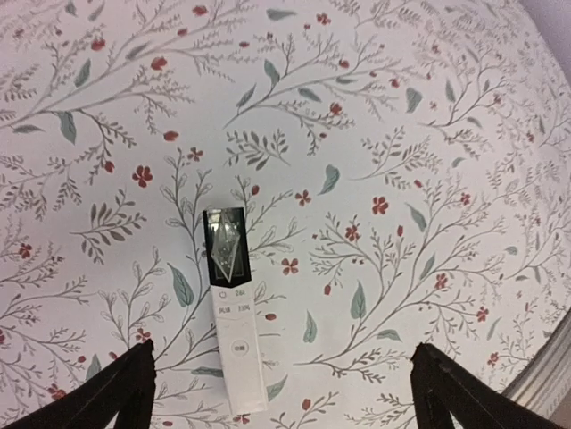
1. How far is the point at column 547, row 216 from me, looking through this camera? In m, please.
about 0.298 meters
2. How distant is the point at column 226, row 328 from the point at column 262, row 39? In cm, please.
about 24.9 centimeters
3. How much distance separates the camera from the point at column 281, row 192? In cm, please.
about 23.9 centimeters
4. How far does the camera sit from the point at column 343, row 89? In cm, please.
about 26.3 centimeters
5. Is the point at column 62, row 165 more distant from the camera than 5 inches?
yes
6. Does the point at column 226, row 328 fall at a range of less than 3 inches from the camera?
no
